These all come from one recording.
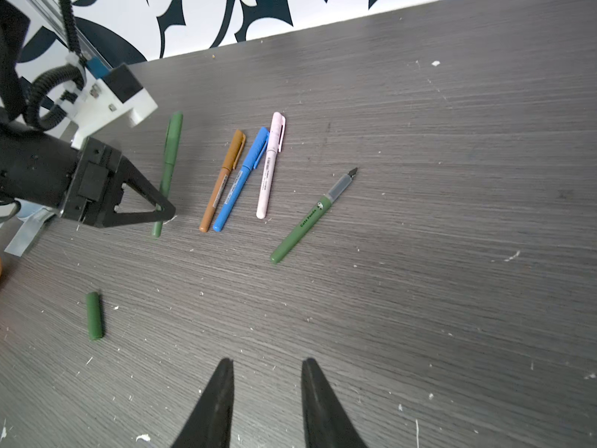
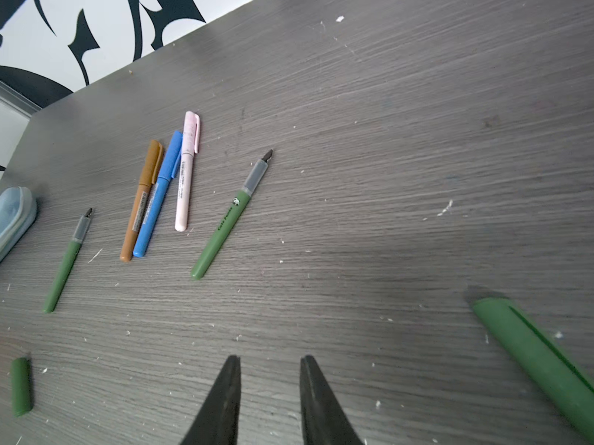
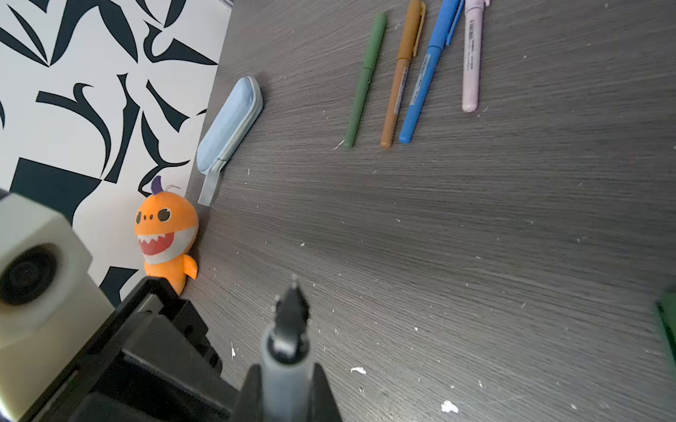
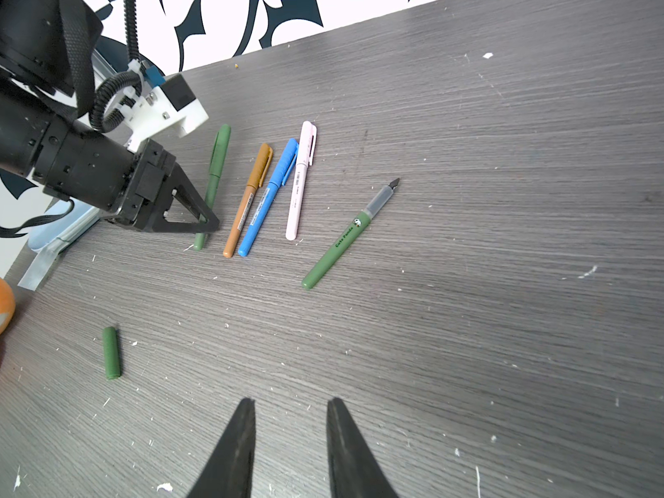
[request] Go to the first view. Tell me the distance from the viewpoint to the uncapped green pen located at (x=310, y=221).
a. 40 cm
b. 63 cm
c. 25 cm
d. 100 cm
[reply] c.
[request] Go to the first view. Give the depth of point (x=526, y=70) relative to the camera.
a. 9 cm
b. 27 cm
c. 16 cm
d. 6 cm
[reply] b.
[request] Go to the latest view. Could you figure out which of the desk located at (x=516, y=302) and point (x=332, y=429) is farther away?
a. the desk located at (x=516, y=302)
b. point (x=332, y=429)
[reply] a.
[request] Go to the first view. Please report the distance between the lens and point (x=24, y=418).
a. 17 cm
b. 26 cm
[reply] b.
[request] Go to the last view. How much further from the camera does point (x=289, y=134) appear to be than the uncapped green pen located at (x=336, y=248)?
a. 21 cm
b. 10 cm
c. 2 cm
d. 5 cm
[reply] b.
